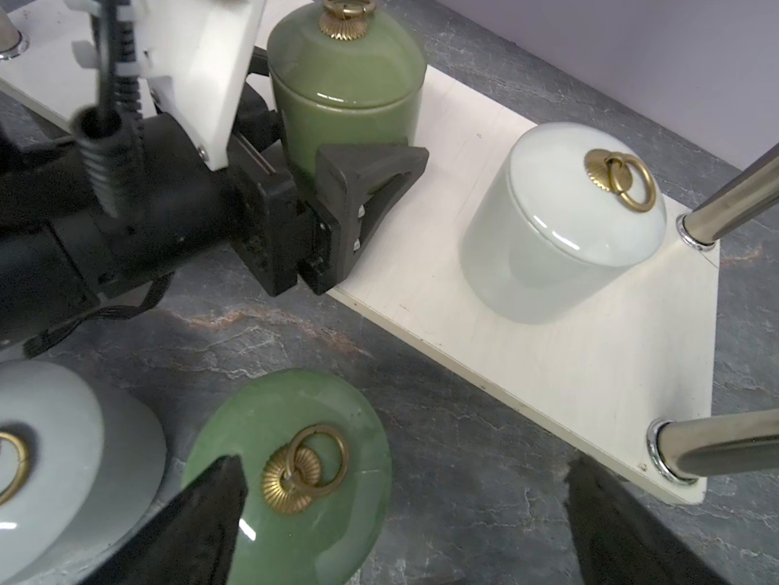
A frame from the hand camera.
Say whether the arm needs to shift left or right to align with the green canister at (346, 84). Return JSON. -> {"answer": "left"}
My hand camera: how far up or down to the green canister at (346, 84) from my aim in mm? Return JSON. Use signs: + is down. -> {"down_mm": -81}
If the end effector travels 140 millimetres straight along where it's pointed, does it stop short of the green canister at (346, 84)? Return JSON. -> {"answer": false}
